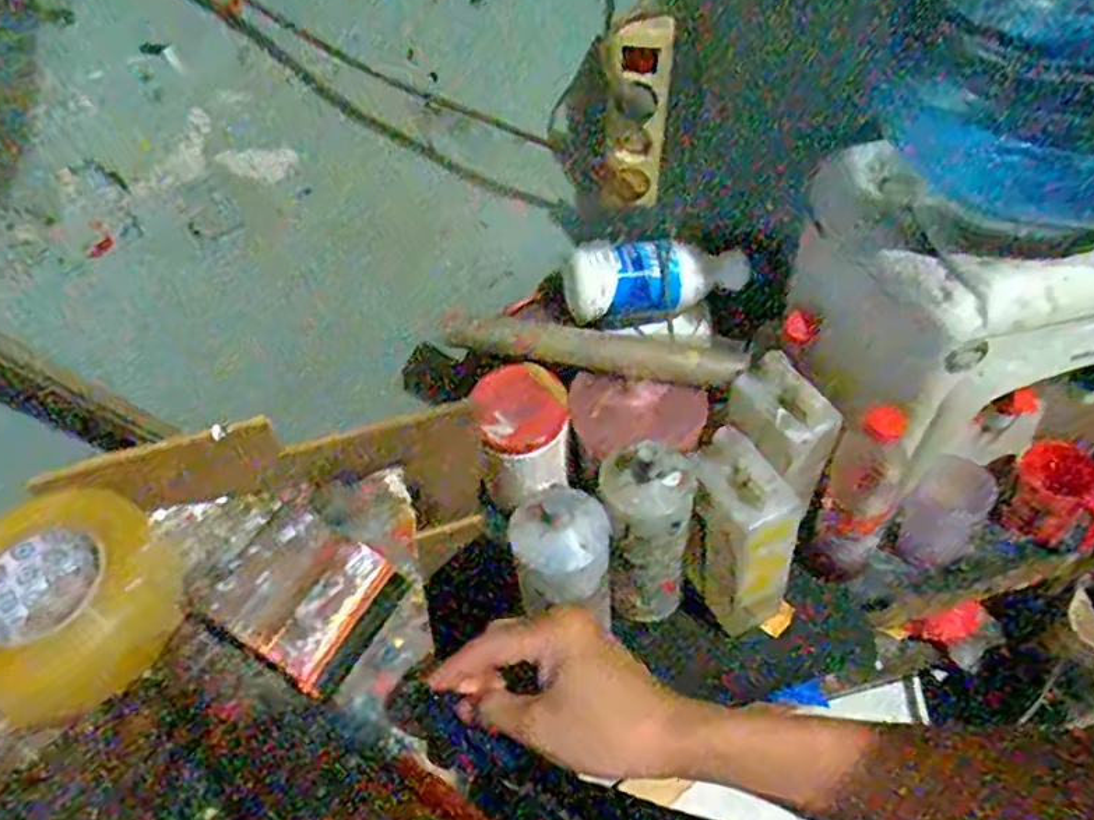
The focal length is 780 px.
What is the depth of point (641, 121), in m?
0.716
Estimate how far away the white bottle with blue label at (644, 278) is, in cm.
83.0
